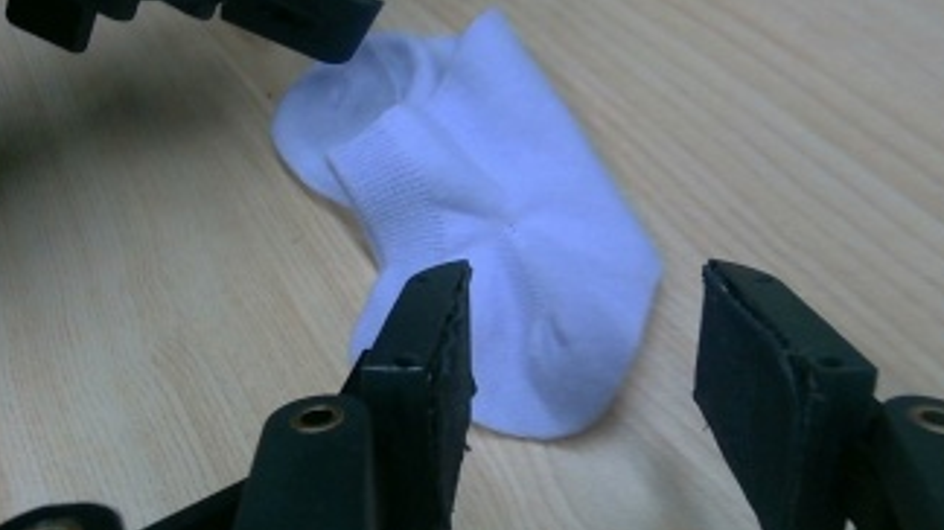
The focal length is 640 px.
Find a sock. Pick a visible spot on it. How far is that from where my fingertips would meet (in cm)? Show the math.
Where the fingertips would meet: at (582, 307), depth ≈ 11.2 cm
Sock: at (426, 132), depth ≈ 18.1 cm
Forward = object depth - fingertip depth = 18.1 - 11.2 = 6.9 cm
Right of the fingertips ≈ -3.9 cm
Down from the fingertips ≈ -4.6 cm
Total distance = √(forward² + right² + down²) = √(6.9² + (-3.9)² + (-4.6)²) = 9.2 cm
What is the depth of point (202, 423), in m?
0.156
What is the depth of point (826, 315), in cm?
15.7
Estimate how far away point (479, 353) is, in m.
0.156
